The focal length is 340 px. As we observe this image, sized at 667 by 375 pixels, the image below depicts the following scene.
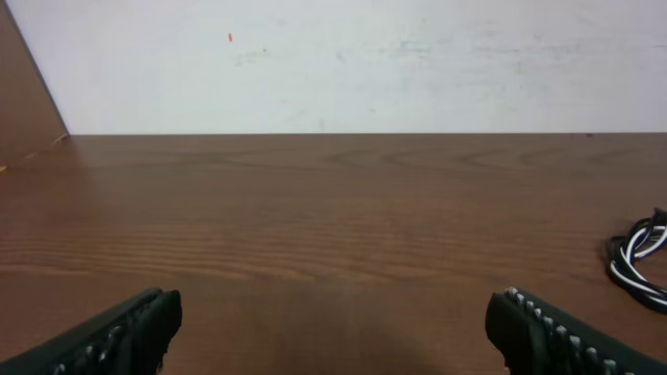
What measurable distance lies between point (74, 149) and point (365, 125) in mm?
513

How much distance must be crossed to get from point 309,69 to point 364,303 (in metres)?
0.402

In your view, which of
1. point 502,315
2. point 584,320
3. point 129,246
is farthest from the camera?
point 129,246

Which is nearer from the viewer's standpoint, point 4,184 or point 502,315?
point 502,315

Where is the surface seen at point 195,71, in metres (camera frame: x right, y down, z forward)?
(-0.238, -0.197, 0.570)

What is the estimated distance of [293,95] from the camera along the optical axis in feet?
1.910

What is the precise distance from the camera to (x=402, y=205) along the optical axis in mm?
419

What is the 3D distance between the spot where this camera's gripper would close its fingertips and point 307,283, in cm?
22.9

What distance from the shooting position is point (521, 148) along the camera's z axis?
1.782 ft

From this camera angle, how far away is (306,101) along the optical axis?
0.586 meters

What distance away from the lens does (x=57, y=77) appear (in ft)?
1.922

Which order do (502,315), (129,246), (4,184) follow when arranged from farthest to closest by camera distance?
(4,184) → (129,246) → (502,315)

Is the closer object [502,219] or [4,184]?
[502,219]

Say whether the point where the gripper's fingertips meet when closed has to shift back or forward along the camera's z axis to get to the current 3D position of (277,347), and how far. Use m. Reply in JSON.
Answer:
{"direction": "forward", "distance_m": 0.167}

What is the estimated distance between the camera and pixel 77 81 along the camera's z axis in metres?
0.589

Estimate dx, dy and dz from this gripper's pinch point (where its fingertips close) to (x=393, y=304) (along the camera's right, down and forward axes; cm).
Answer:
(5.1, 6.8, 19.9)

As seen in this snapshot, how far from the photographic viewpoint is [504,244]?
13.98 inches

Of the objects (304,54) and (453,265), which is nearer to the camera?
(453,265)

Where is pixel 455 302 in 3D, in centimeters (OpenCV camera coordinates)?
(10.4, 10.0, 29.3)

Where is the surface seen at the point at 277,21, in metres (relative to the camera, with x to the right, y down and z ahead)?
(-0.091, -0.259, 0.524)

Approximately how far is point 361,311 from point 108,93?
23.29 inches

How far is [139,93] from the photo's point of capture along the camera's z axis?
59.3 centimetres

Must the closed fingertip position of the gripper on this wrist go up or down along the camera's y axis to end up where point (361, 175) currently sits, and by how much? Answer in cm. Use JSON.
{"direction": "up", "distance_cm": 5.1}

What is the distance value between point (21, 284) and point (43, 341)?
3.45 inches

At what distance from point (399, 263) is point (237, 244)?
6.81 inches

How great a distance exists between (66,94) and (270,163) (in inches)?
16.22

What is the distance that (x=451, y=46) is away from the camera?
20.89 inches
